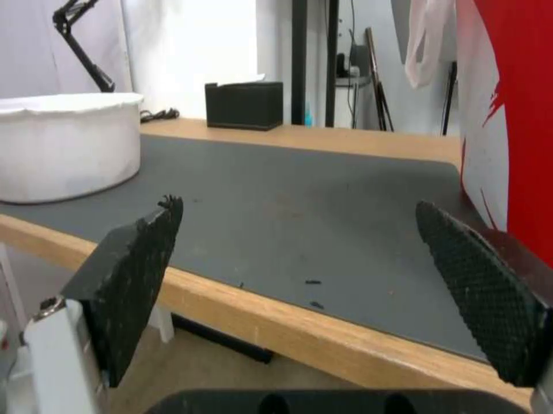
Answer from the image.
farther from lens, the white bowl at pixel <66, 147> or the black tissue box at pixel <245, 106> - The black tissue box.
